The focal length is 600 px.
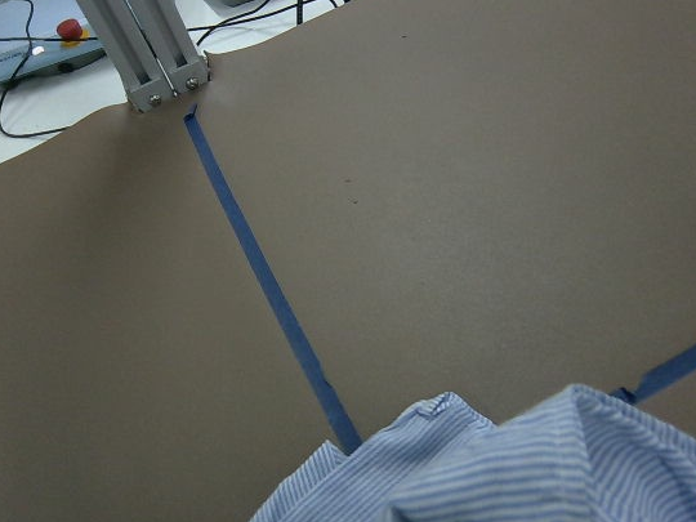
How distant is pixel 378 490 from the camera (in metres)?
0.275

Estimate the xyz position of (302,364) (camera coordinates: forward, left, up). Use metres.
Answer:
(0.325, 0.025, -0.056)

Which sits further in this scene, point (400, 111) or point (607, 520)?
point (400, 111)

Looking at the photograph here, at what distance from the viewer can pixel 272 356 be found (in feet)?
1.089

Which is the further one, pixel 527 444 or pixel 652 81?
pixel 652 81

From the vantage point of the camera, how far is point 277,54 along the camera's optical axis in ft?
1.646

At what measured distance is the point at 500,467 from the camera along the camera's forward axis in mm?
162

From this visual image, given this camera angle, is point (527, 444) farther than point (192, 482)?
No

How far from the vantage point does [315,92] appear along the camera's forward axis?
464 mm

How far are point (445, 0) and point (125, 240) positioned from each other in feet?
1.066

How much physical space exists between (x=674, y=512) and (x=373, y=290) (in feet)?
0.609

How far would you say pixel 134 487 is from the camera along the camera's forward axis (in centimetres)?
30.4

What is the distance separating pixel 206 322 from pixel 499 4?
1.130 feet

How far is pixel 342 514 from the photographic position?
0.270 meters

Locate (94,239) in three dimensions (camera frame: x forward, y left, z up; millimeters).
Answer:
(417, 178, 15)

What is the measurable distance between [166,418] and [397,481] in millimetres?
131

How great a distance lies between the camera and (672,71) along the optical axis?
15.79 inches

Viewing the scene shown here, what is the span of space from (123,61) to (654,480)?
0.430m

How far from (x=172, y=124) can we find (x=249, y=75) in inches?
3.00

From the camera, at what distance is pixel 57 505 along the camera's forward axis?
306 millimetres

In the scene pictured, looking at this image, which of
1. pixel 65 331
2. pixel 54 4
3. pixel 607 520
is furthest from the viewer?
pixel 54 4

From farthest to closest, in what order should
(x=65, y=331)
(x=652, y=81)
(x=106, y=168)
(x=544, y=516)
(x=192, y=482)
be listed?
(x=106, y=168)
(x=652, y=81)
(x=65, y=331)
(x=192, y=482)
(x=544, y=516)

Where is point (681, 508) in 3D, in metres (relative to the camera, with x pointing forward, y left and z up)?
(0.200, -0.111, -0.082)
